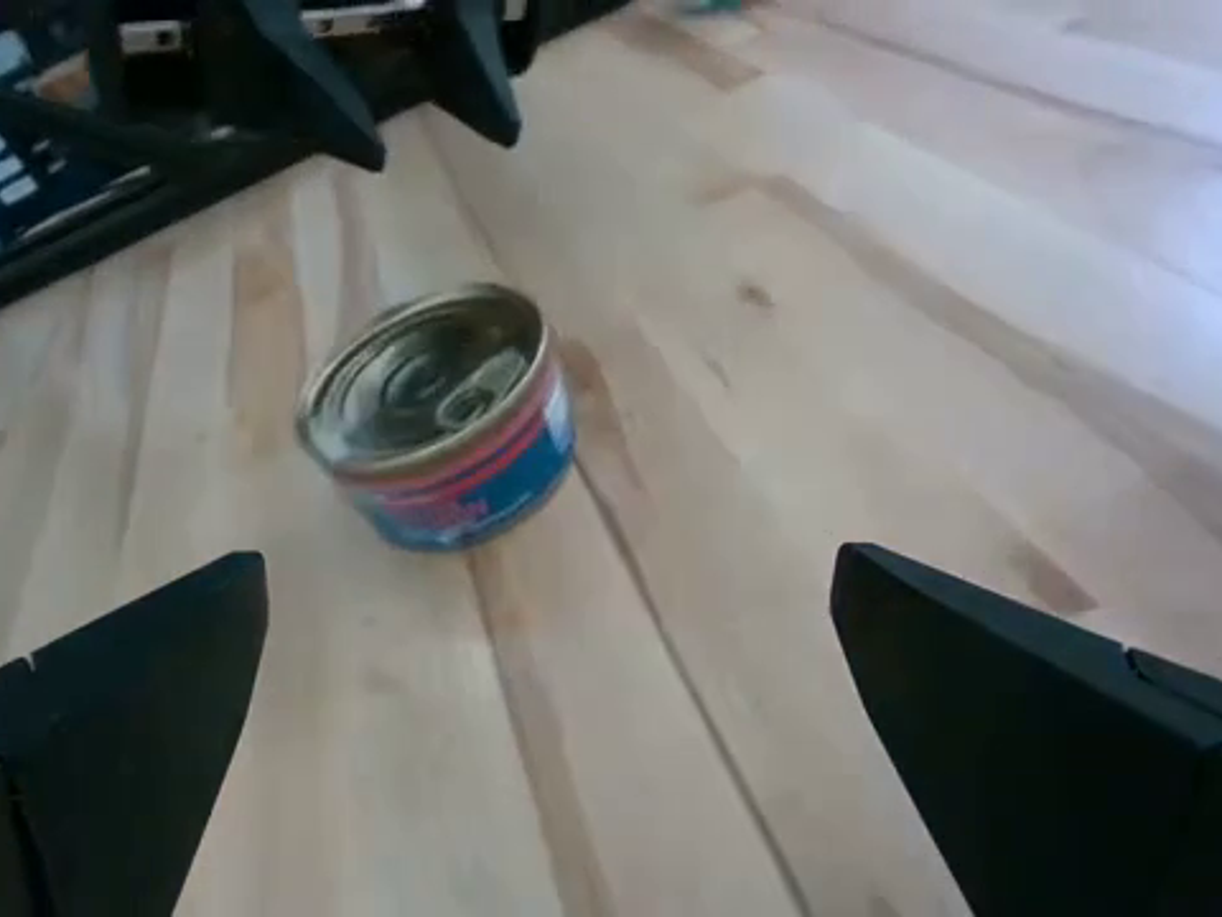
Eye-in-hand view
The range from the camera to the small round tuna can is 23.7 cm.
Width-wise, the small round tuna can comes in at 7.7 cm.
